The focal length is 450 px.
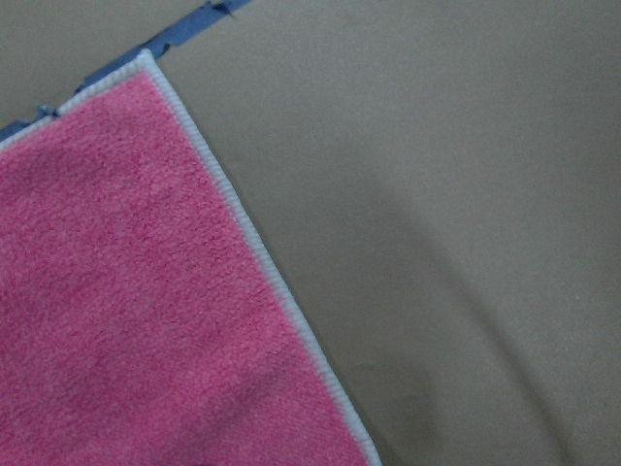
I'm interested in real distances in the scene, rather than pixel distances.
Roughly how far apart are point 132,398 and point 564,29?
244 mm

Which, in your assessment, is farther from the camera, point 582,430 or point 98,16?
point 98,16

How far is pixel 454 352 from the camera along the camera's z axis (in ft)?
0.612

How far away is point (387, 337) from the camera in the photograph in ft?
0.620

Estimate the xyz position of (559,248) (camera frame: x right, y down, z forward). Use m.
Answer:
(0.103, 0.007, 0.186)

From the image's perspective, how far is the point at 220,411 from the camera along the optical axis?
188mm

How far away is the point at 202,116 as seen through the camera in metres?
0.200

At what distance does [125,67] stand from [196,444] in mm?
168

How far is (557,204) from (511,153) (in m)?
0.028

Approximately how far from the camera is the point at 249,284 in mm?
193

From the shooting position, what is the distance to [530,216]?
0.616 ft

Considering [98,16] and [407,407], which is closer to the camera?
[407,407]

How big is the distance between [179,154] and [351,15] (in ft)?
0.321

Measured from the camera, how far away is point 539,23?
0.192 m

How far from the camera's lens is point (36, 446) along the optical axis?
0.635 ft

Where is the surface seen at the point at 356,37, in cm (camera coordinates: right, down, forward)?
(2.0, -8.6, 19.8)

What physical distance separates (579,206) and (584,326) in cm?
5.0

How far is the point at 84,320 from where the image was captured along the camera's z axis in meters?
0.195

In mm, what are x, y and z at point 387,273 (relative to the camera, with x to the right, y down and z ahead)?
(32, 18, 190)

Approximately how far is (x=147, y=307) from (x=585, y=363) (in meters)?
0.185
